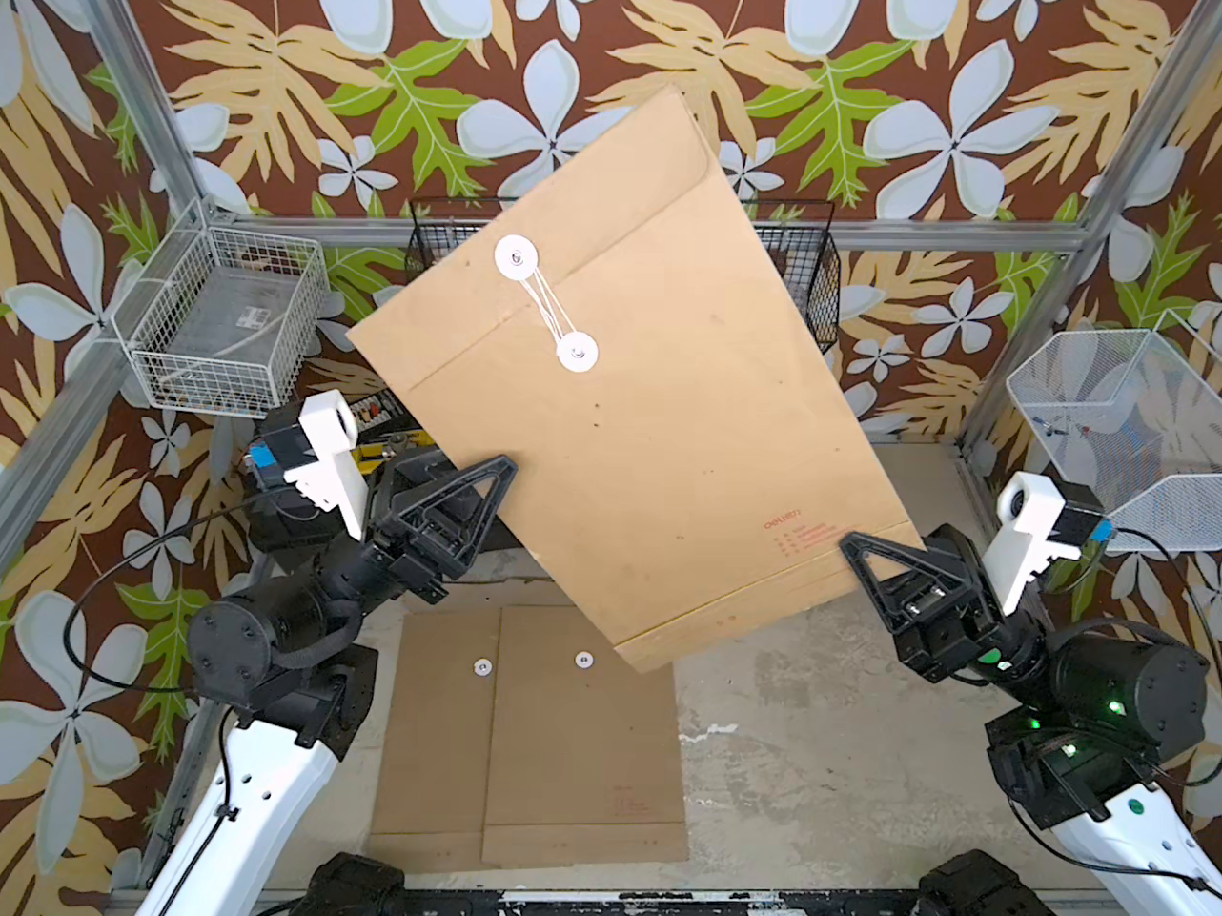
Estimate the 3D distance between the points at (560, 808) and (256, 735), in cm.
45.7
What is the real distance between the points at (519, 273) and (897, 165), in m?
0.724
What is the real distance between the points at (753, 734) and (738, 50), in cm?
81.7
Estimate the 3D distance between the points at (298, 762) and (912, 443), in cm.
112.3
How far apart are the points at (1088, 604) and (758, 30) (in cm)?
85.9
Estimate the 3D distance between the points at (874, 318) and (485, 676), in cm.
78.8
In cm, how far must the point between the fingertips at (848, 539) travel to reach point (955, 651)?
10.0
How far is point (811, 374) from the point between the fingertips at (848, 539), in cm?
12.4
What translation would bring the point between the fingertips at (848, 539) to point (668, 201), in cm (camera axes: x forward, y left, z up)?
-10.2, 13.1, 18.3
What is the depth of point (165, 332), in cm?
82.5
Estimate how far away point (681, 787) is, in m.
0.863
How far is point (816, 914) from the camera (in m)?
0.773
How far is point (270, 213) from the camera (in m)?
0.943
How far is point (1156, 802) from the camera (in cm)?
47.3
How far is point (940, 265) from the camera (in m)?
1.009
